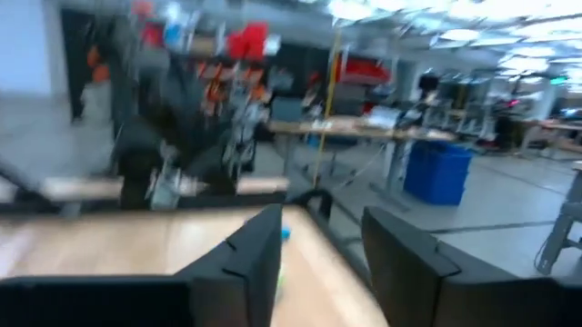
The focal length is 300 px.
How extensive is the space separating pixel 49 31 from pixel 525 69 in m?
7.207

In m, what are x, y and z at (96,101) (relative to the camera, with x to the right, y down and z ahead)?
(-1.519, -0.499, 2.279)

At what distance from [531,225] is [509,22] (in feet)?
10.679

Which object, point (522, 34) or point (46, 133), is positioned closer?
point (46, 133)

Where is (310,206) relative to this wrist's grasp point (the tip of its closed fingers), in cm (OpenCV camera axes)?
(3.2, 7.7, 57.4)

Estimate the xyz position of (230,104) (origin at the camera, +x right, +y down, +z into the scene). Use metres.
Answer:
(-0.443, -0.443, 2.132)

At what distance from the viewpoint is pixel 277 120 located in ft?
7.271

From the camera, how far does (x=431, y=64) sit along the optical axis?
15.952 feet

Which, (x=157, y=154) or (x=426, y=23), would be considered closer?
(x=157, y=154)

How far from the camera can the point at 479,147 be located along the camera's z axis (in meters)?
5.255

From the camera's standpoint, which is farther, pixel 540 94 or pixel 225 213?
pixel 540 94

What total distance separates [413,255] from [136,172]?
0.617 metres

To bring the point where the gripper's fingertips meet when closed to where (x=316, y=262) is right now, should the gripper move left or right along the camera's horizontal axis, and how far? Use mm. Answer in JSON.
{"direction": "right", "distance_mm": 32}

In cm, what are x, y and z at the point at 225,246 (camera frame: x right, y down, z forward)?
(-1.6, 2.0, 7.2)

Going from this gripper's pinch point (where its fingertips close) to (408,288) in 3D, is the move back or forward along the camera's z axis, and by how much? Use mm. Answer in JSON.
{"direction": "back", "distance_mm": 38}

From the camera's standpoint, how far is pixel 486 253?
86.29 inches

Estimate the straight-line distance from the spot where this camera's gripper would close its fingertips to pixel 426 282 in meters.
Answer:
0.050

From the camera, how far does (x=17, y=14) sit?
3807mm

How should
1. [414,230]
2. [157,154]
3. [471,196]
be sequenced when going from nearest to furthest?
[414,230] < [157,154] < [471,196]

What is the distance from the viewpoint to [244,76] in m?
2.096

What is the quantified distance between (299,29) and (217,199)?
4.209m

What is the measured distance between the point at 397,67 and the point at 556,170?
324.2cm

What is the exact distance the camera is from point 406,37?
4.668 metres

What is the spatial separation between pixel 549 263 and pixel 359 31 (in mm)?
3783

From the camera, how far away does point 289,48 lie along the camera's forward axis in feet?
13.073

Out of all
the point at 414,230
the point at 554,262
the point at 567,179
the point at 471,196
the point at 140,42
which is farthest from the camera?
the point at 567,179

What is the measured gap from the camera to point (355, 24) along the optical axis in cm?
448.8
